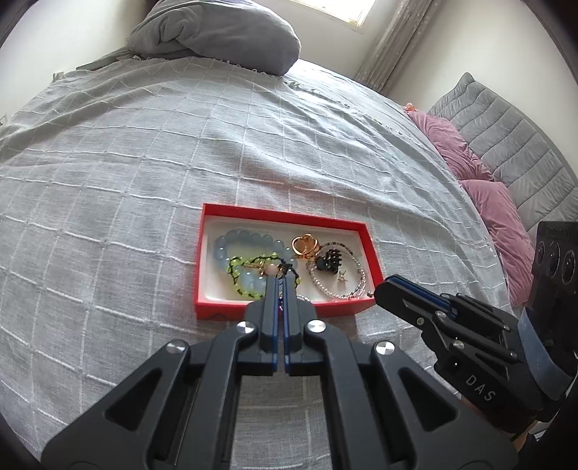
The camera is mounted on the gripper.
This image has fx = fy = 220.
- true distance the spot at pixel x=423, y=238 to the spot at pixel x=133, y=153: 53.2 centimeters
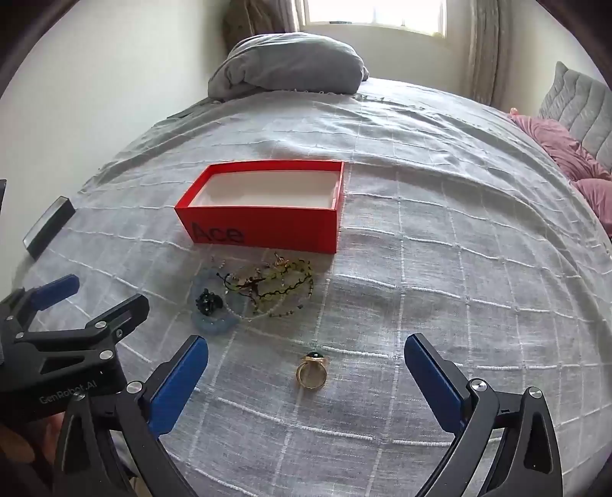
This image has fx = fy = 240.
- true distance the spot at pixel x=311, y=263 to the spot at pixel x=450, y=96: 137.8 centimeters
